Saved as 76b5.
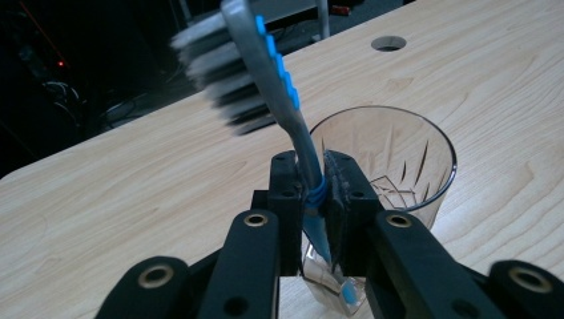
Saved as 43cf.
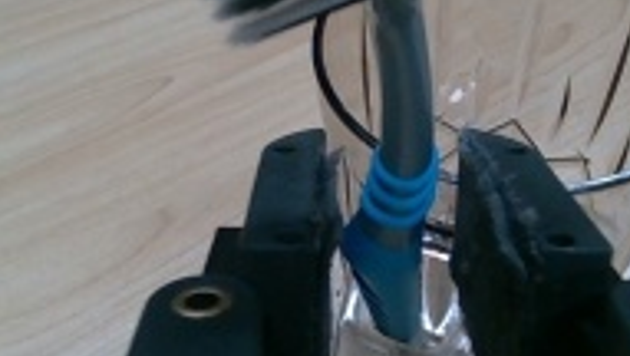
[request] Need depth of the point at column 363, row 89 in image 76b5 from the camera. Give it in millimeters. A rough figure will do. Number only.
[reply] 359
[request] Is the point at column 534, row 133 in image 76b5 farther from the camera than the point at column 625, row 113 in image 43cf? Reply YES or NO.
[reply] YES
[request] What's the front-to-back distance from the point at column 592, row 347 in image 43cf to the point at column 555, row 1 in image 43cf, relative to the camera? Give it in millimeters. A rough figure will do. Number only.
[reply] 94
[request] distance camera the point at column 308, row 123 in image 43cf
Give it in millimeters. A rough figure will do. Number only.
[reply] 265
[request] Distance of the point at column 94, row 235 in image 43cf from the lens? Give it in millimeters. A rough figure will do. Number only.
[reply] 239
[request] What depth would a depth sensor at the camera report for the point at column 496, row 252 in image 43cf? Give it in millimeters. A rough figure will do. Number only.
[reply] 84
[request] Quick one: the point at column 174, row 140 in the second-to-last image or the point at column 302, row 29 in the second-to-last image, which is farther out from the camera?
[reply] point at column 302, row 29 in the second-to-last image
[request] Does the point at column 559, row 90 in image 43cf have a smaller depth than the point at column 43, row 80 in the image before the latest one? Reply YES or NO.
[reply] YES
